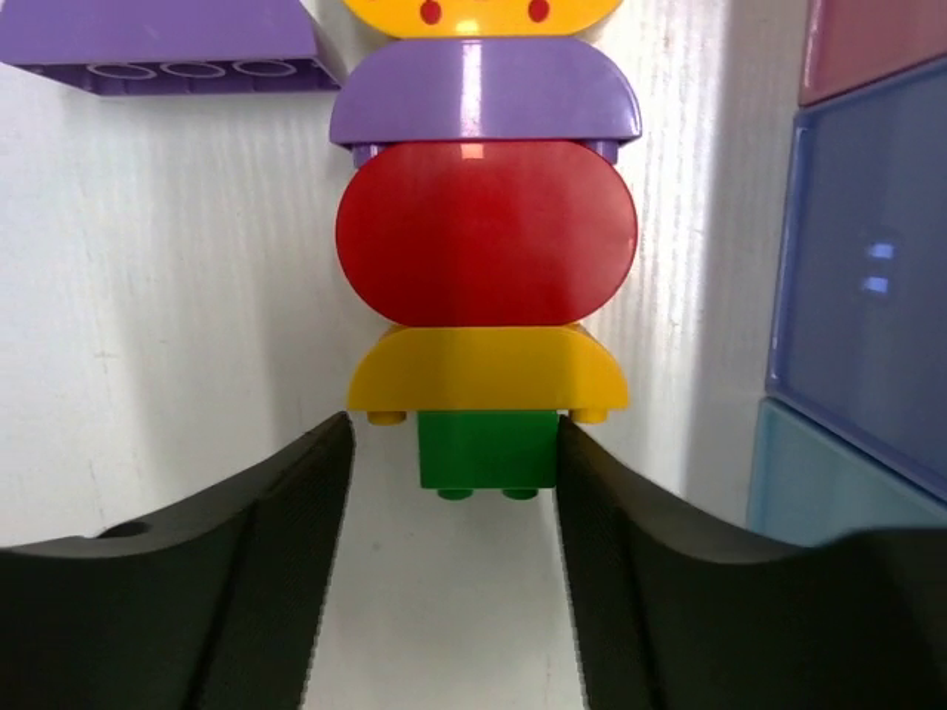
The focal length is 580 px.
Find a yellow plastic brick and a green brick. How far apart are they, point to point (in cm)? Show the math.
Yellow plastic brick: at (419, 369), depth ≈ 13.2 cm
Green brick: at (471, 450), depth ≈ 13.5 cm
Gap across the image ≈ 2.2 cm
Depth gap = 13.5 − 13.2 = 0.3 cm
Total distance = √(gap across the image² + depth gap²) = √(2.2² + 0.3²) = 2.2 cm
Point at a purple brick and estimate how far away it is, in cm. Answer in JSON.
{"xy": [107, 48], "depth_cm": 11.2}
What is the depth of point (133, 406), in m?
0.163
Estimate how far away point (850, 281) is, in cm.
12.5
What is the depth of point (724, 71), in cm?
14.2
